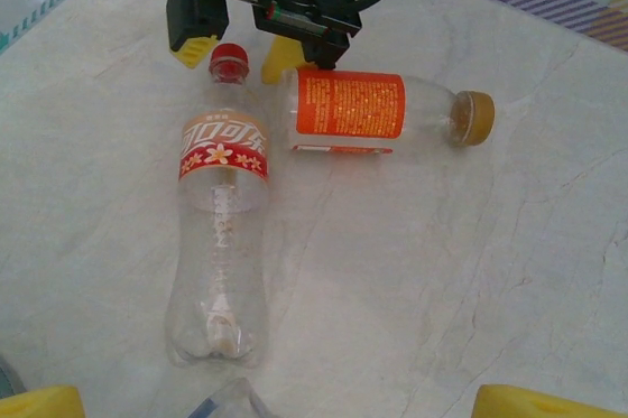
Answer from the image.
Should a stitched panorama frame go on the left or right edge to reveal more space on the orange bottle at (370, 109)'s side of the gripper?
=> Right.
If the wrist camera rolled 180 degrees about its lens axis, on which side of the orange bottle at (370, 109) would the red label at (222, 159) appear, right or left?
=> Right.
